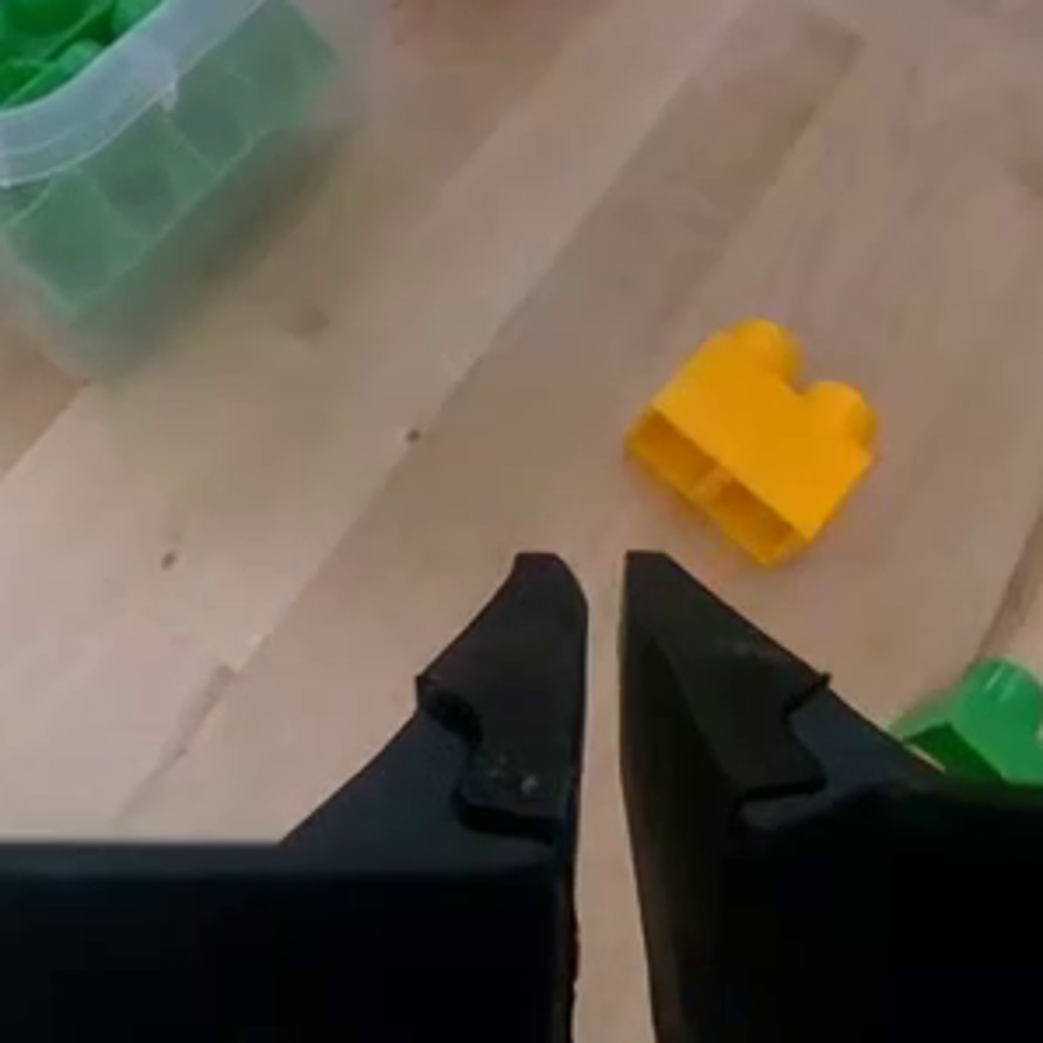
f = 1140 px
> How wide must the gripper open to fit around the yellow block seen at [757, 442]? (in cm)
6.1cm.
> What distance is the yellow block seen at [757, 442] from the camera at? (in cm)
34.7cm.
